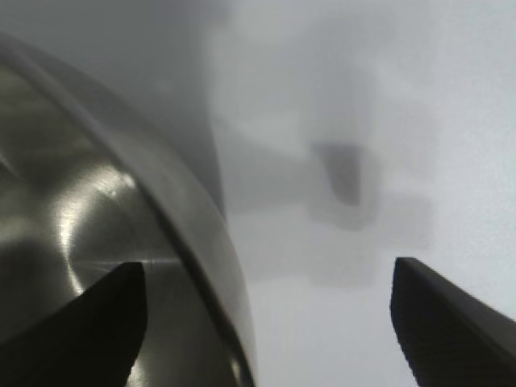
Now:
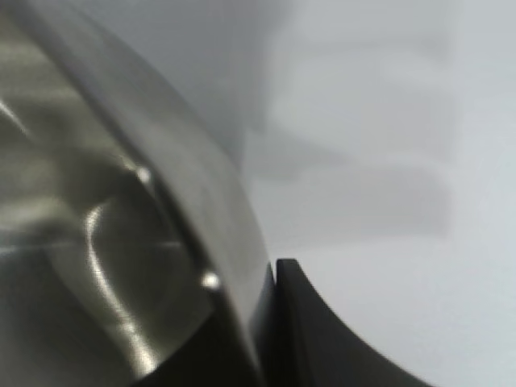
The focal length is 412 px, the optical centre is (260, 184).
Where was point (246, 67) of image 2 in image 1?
[129, 60]
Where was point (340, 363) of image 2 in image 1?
on the gripper
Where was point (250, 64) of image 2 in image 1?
[134, 57]
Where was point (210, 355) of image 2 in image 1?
on the gripper
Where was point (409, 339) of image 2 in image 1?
[322, 348]
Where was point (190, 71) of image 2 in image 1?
[64, 65]
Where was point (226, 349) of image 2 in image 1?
on the gripper
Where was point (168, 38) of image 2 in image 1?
out of view
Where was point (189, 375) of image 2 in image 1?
on the gripper
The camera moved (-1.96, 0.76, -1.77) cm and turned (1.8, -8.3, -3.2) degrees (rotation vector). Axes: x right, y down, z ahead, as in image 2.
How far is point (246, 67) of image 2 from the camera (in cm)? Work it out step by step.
Match in image 1: (129, 60)
Lens distortion: small
Corrected for the turn = (129, 60) rotated by (-1.8, 8.3, 3.2) degrees = (199, 73)
Disparity in x = 199 − 246 = -47 px
Pixels from centre = 199 − 260 = -61 px
Depth = (focal length × move right − pixels from centre × move ahead) ÷ disparity = (412 × (-1.96) − (-61) × (-1.77)) ÷ (-47) = (-807.52 − 107.97) ÷ (-47) = -915.49 ÷ (-47) = 19.5 cm
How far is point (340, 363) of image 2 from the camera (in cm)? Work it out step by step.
Match in image 1: it moves with the camera, so can't triangulate
Depth by eye ≈ 6.9 cm
